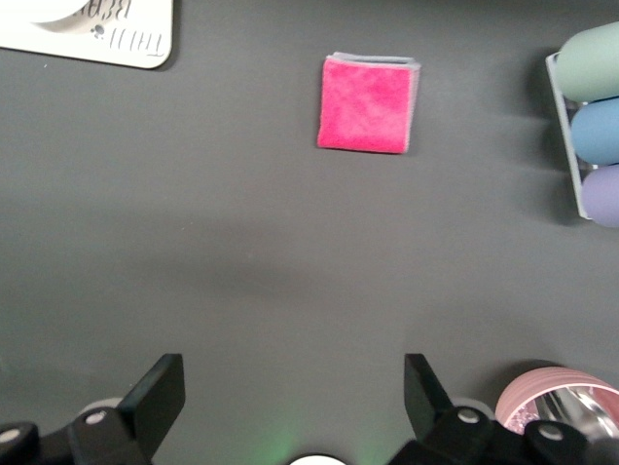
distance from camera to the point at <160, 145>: 0.55 m.
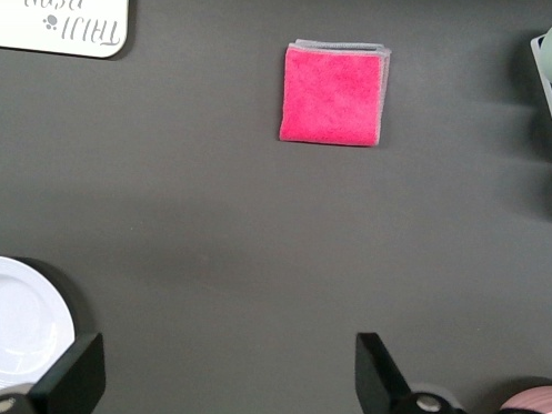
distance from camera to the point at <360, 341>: 0.15 m.
